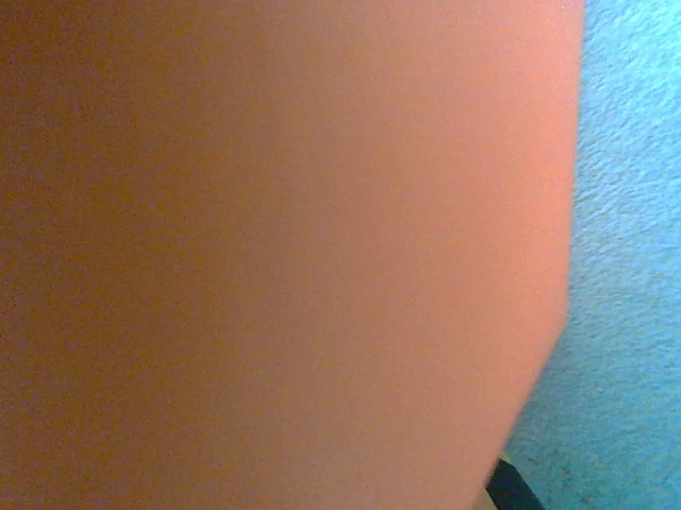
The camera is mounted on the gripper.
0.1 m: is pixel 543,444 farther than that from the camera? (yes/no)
No.
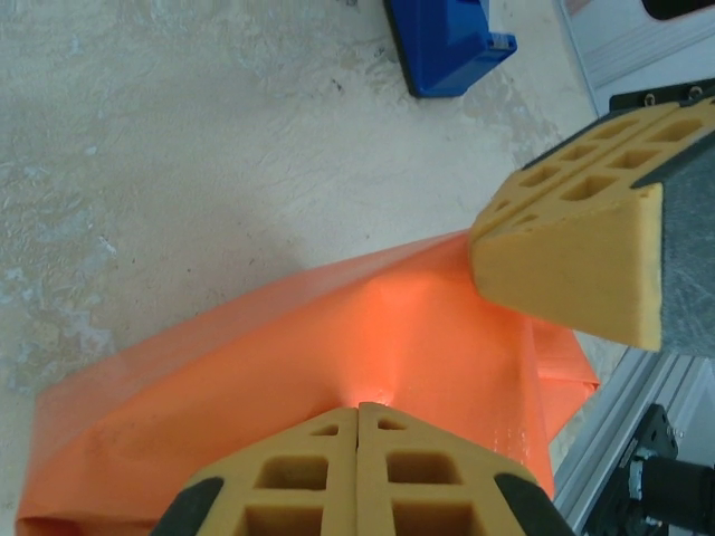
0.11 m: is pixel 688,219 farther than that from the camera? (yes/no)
No.
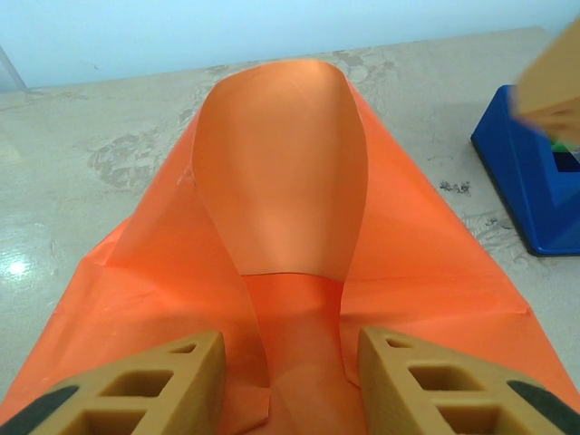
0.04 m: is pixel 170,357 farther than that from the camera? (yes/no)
Yes.
